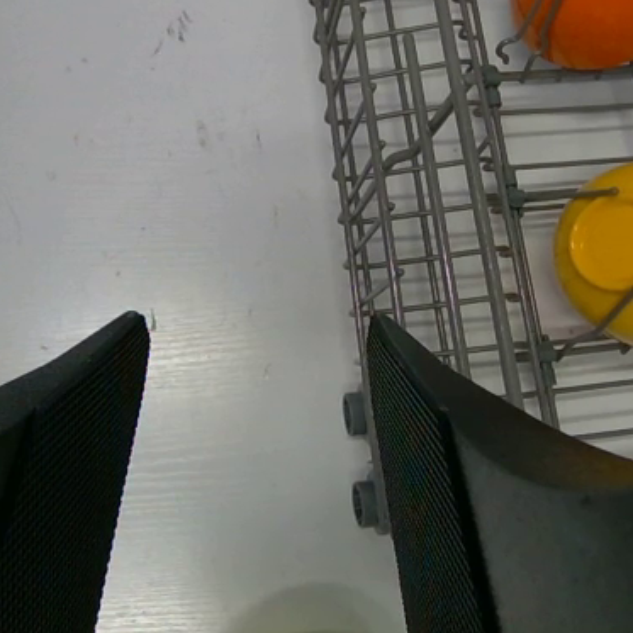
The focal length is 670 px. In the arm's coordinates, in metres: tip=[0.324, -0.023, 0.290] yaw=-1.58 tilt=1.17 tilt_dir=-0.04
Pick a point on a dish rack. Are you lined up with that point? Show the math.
Dish rack: pixel (465, 138)
Spot straight below the gripper: (238, 405)
Gap right in the image ≈ 0.071 m
Gap up in the image ≈ 0.075 m
Image right, in the arm's axes = (cos(yaw), sin(yaw)) = (cos(-1.58), sin(-1.58)) = (-0.009, -1.000)
Image up, in the arm's axes = (-sin(yaw), cos(yaw)) = (1.000, -0.009)
Move = gap right · image right + gap up · image up = 0.071 · (-0.009, -1.000) + 0.075 · (1.000, -0.009) = (0.074, -0.072) m
Target = tip + move = (0.324, -0.023) + (0.074, -0.072) = (0.398, -0.095) m
Length of the move = √(0.074² + (-0.072)²) = 0.103 m
Lined up (within 0.02 m)? 0.103 ≥ 0.02, so no
